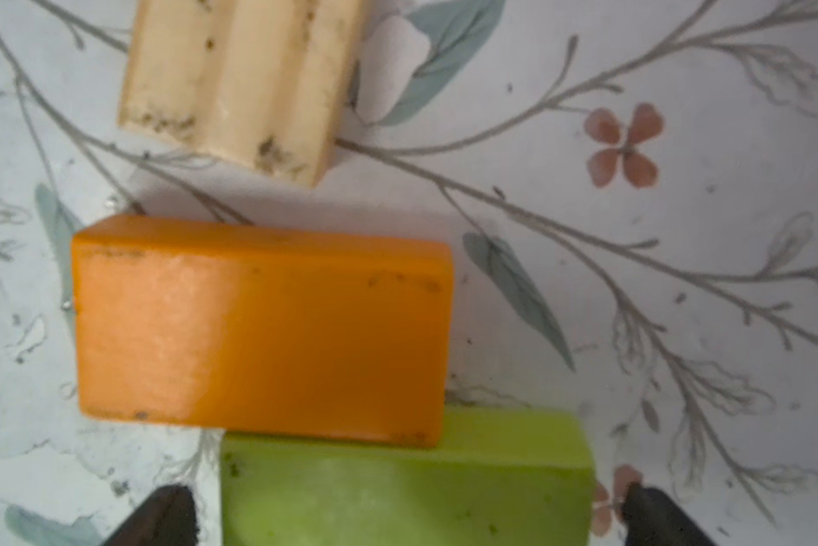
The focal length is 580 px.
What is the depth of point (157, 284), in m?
0.09
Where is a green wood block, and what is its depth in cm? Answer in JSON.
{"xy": [447, 531], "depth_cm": 9.4}
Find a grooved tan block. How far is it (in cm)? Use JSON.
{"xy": [251, 9], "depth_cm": 8.0}
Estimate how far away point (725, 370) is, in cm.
10.4
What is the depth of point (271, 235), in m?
0.10
